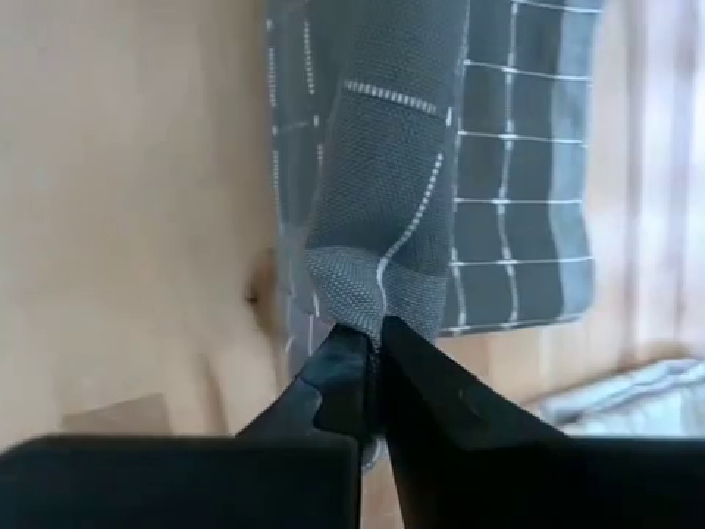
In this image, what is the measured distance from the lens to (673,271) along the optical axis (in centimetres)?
32.6

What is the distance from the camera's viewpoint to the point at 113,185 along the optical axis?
0.189 meters

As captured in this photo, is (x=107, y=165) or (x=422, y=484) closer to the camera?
(x=422, y=484)

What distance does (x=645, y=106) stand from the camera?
0.952ft

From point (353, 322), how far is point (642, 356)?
0.311 m

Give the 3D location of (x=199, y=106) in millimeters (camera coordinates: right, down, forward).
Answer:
(-65, -66, 197)

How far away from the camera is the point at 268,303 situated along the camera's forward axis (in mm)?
224

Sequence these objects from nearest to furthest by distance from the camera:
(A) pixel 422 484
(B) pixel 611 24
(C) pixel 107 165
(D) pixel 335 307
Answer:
(A) pixel 422 484 → (D) pixel 335 307 → (C) pixel 107 165 → (B) pixel 611 24

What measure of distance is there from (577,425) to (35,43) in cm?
33.8

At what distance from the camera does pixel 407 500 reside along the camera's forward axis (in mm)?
86

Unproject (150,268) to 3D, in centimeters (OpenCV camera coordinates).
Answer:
(-8.7, 0.2, 20.0)

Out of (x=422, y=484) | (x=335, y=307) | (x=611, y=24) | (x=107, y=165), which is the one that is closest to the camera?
(x=422, y=484)

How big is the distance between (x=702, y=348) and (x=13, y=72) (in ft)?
1.456

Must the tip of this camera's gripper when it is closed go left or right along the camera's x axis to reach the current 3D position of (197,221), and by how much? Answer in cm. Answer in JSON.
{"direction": "left", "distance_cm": 7.3}

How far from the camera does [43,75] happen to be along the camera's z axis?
0.173 m

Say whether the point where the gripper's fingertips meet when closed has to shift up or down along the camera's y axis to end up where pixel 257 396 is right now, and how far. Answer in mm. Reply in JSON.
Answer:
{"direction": "down", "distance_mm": 45}

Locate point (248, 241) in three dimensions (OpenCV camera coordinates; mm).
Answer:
(-47, -10, 215)

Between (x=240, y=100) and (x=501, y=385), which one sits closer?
(x=240, y=100)

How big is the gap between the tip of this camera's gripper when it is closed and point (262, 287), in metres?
0.122

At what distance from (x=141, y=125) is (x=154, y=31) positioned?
1.47 inches

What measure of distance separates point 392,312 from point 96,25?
6.42 inches

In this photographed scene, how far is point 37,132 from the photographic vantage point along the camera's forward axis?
17.5 centimetres

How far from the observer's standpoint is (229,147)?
0.204m

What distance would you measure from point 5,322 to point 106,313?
0.122 feet

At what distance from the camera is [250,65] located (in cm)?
20.1

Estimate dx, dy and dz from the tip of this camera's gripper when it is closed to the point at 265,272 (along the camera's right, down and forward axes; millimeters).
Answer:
(-46, -15, 111)

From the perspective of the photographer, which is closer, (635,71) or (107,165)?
(107,165)
